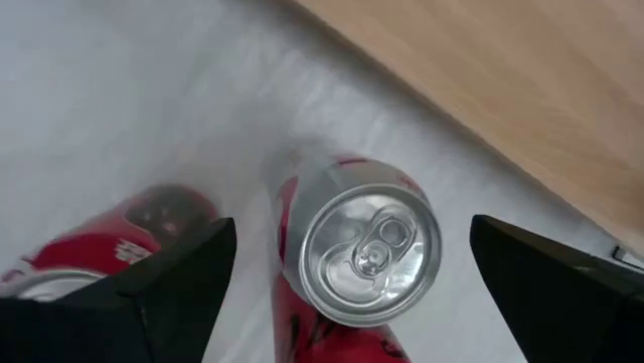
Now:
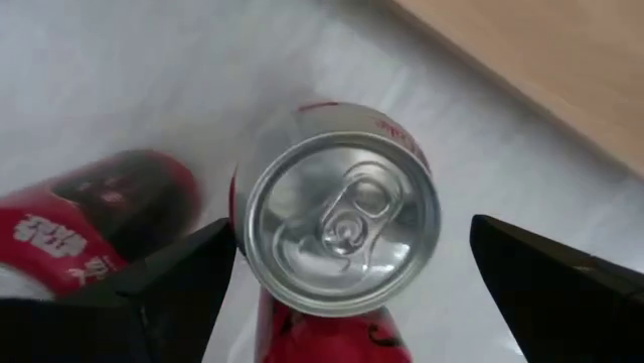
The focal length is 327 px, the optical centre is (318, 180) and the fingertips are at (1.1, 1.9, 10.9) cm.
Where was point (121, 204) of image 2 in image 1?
[177, 233]
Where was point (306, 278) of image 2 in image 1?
[341, 294]
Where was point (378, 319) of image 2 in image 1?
[386, 335]
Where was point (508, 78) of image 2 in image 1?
[483, 137]
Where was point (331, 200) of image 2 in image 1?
[365, 234]
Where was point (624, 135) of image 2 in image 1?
[575, 187]
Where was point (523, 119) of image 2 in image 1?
[496, 168]
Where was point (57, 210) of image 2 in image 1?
[138, 236]
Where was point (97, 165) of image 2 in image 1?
[146, 199]
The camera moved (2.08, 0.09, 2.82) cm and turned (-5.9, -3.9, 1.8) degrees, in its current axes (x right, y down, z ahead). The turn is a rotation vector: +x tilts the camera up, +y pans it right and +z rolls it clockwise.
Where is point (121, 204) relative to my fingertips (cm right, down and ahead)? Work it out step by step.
In image 1: (177, 233)
Lens distortion: small
Without the rotation = (177, 233) rotated by (5.9, 3.9, -1.8) degrees = (205, 202)
Parallax in x = 205 - 121 = 84 px
Pixels from centre = 205 - 318 = -113 px
Depth = (focal length * move right - pixels from centre * move ahead) / parallax = (327 * 2.08 - (-113) * 2.82) / 84 = (680.16 - (-318.66)) / 84 = 998.82 / 84 = 11.9 cm
Right of the camera = (x - centre x) * depth / focal length = (121 - 318) * 11.9 / 327 = -7.2 cm
Down from the camera = (y - centre y) * depth / focal length = (204 - 180) * 11.9 / 327 = 0.9 cm
From the fingertips = (right, down, depth) - fingertips = (-7.2, 0.9, 11.9) - (1.1, 1.9, 10.9) = (-8.3, -1.0, 1.0) cm
If I closed now, would that point be between the fingertips? no
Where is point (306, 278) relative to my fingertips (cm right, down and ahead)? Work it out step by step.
In image 1: (341, 294)
Lens distortion: small
Without the rotation = (341, 294) rotated by (5.9, 3.9, -1.8) degrees = (365, 257)
Parallax in x = 365 - 306 = 59 px
Pixels from centre = 365 - 318 = 47 px
Depth = (focal length * move right - pixels from centre * move ahead) / parallax = (327 * 2.08 - 47 * 2.82) / 59 = (680.16 - 132.54) / 59 = 547.62 / 59 = 9.3 cm
Right of the camera = (x - centre x) * depth / focal length = (306 - 318) * 9.3 / 327 = -0.3 cm
Down from the camera = (y - centre y) * depth / focal length = (278 - 180) * 9.3 / 327 = 2.8 cm
From the fingertips = (right, down, depth) - fingertips = (-0.3, 2.8, 9.3) - (1.1, 1.9, 10.9) = (-1.4, 0.9, -1.6) cm
If I closed now, would that point be between the fingertips? yes
